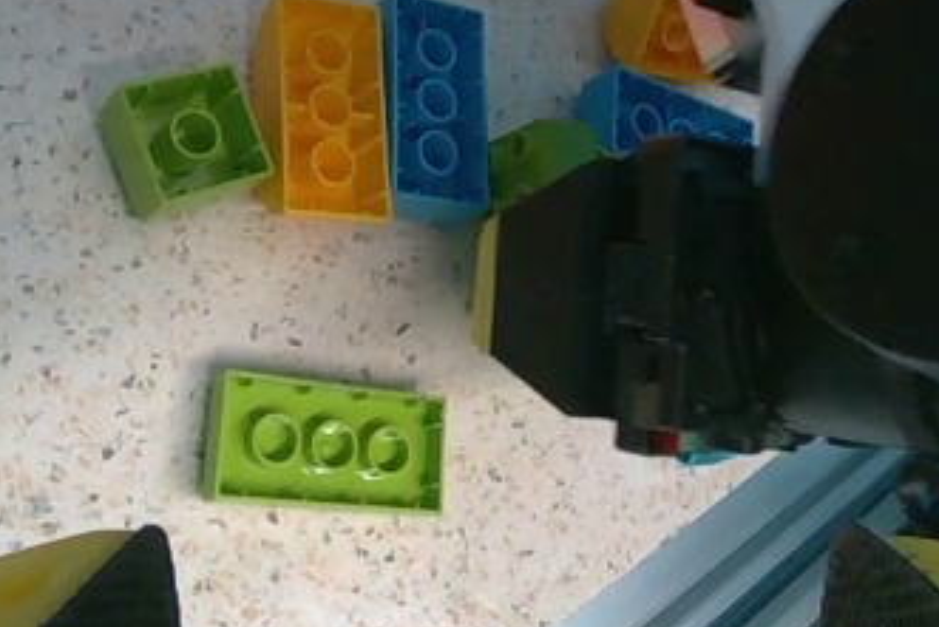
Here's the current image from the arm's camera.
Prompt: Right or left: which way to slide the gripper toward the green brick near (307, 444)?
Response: left

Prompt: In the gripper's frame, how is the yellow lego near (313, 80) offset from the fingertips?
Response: left 5.3 cm / down 3.9 cm / forward 21.4 cm

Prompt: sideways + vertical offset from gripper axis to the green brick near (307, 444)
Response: left 5.0 cm / down 11.4 cm

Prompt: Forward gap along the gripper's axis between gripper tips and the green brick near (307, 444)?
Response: 15.3 cm

